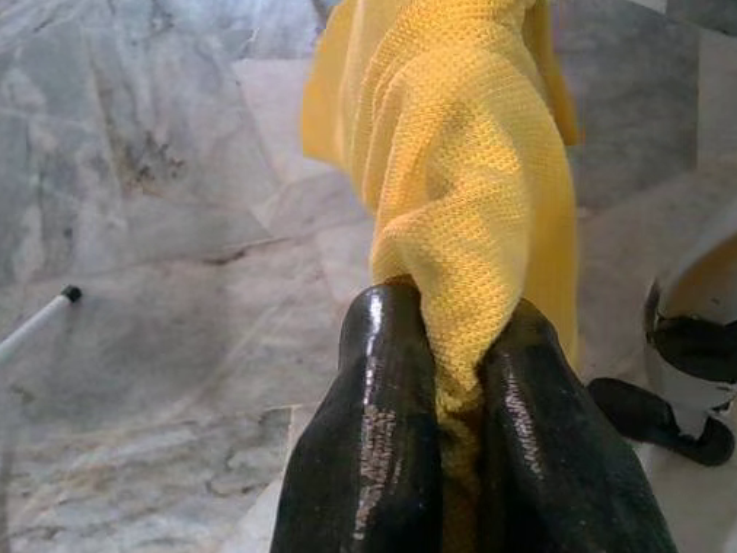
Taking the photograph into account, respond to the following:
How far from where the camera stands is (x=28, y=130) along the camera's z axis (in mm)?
1329

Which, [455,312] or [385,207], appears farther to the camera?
[385,207]

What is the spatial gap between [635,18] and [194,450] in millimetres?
1108

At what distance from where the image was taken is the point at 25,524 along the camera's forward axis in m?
0.904

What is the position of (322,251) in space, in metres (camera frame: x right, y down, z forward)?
(-0.075, -0.044, 1.010)

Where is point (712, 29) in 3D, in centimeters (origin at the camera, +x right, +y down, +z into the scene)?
(63.8, -45.8, 105.6)

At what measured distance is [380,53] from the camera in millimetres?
126

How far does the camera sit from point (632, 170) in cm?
95.9

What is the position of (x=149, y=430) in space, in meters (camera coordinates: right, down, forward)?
(-0.337, 0.237, 0.927)

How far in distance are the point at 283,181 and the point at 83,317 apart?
423mm

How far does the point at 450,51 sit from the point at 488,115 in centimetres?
1.9

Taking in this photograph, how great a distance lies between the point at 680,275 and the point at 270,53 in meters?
1.081

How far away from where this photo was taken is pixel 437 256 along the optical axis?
0.074 metres

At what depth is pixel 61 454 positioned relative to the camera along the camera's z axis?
3.092 ft

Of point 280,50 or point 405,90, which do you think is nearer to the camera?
point 405,90

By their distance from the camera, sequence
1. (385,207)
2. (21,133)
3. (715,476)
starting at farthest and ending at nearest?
(21,133), (715,476), (385,207)

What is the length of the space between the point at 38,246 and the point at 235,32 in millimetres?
620

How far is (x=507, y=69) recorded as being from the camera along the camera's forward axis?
10.1cm

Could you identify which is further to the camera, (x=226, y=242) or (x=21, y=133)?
(x=21, y=133)

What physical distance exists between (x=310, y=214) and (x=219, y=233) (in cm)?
17.1

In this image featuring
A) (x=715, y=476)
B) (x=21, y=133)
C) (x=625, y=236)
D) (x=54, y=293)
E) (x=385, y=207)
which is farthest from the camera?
(x=21, y=133)

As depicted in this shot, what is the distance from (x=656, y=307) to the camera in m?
0.474

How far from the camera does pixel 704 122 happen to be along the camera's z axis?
0.969m
